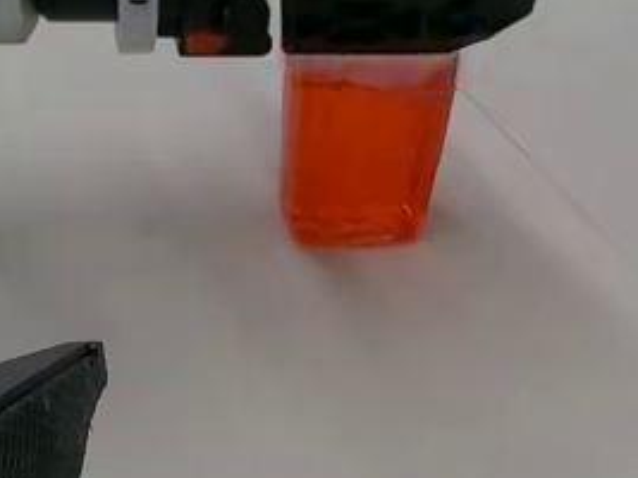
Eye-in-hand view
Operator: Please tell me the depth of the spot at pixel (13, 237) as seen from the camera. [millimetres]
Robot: The depth is 334 millimetres.
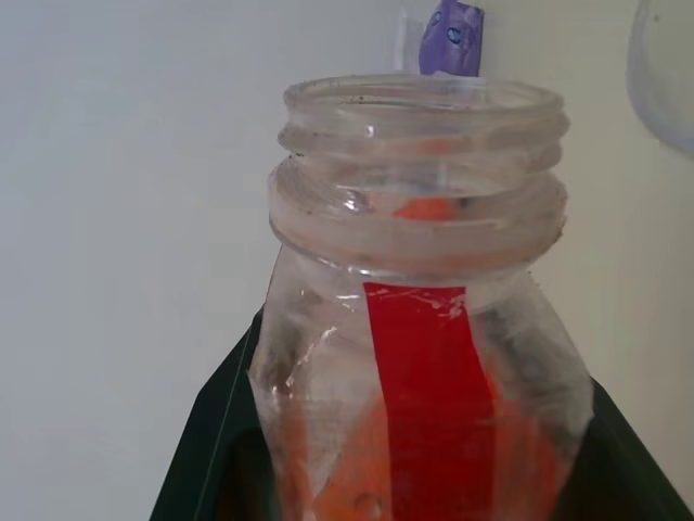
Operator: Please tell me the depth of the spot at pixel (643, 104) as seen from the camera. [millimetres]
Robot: The depth is 272 millimetres.
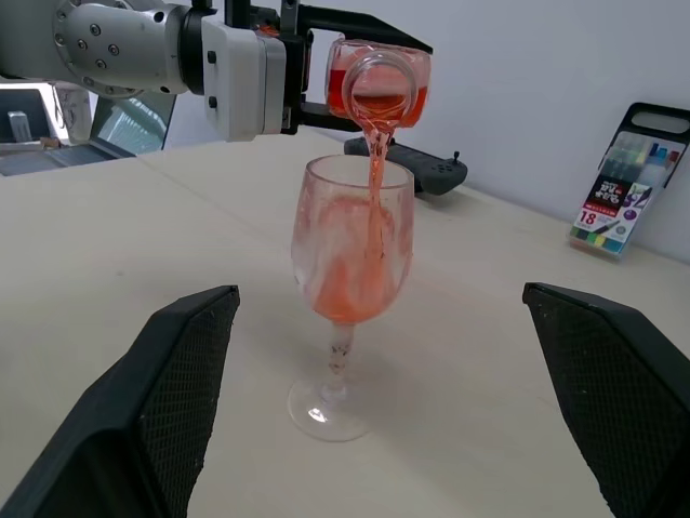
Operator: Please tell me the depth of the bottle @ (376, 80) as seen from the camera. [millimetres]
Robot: The depth is 217 millimetres.
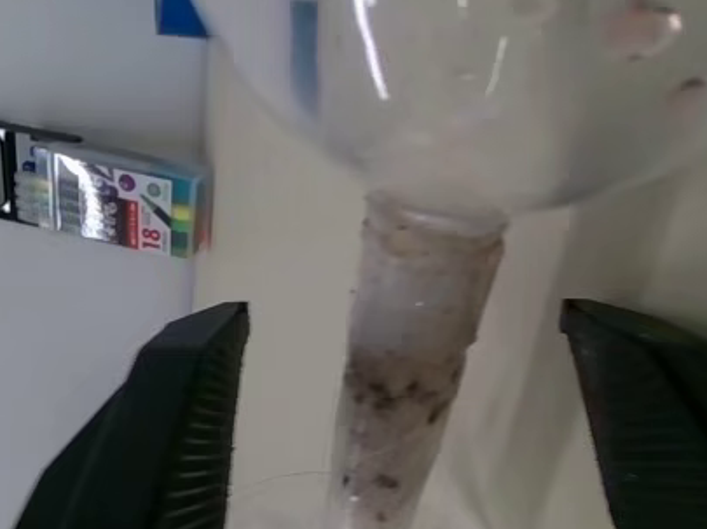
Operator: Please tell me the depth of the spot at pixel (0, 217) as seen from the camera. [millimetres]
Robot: The depth is 534 millimetres.
